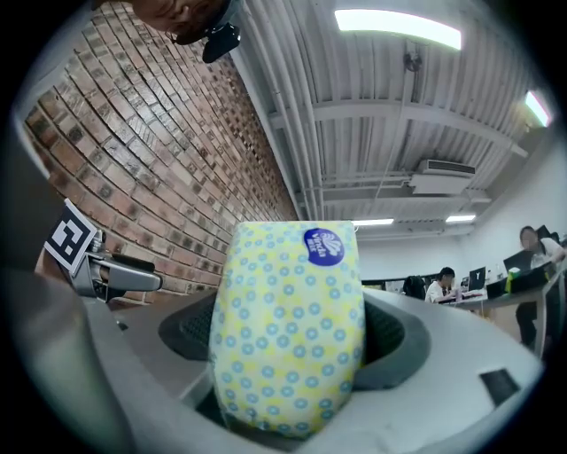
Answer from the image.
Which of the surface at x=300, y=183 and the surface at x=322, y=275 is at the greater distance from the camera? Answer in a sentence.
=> The surface at x=300, y=183 is the farther one.
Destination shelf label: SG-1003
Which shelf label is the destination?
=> SG-1003
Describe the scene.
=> A gripper holds a soft-looking patterned package up close in an indoor workspace. A brick wall rises on the left beneath a white ceiling with exposed beams and bright lights. People are at desks on the right, and part of another person's head shows at the top.
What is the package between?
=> The gripper's fingers
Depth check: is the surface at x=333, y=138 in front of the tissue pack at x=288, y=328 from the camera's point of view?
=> nope
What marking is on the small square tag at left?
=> A black and white square-coded pattern
